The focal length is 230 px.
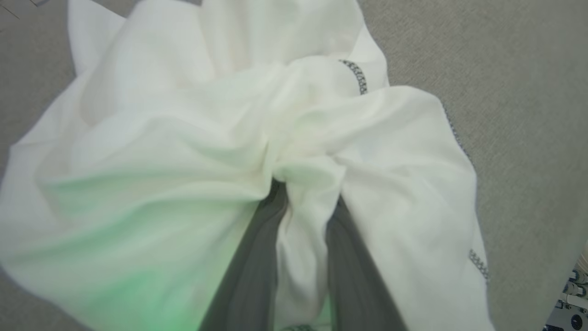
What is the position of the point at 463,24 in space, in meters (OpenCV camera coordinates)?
(0.148, -0.113, 0.187)

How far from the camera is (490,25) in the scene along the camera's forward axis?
190 millimetres

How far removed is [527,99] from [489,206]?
0.103 metres

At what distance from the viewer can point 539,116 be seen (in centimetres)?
17.8

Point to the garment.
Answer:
(183, 138)

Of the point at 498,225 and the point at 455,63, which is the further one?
the point at 455,63

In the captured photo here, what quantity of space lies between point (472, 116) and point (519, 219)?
84 millimetres

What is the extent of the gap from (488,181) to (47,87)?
0.312 meters

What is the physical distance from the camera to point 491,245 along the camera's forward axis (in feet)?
0.493

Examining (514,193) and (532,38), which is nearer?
(514,193)

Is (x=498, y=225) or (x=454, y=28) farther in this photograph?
(x=454, y=28)

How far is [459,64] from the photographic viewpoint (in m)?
0.175

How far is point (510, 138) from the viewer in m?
0.169

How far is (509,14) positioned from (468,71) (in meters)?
0.095

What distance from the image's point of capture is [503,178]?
161 mm

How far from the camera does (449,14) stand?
18.8cm

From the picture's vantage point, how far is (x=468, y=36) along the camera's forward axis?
0.184 metres

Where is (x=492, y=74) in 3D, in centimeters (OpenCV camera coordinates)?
(16.4, -6.7, 17.8)
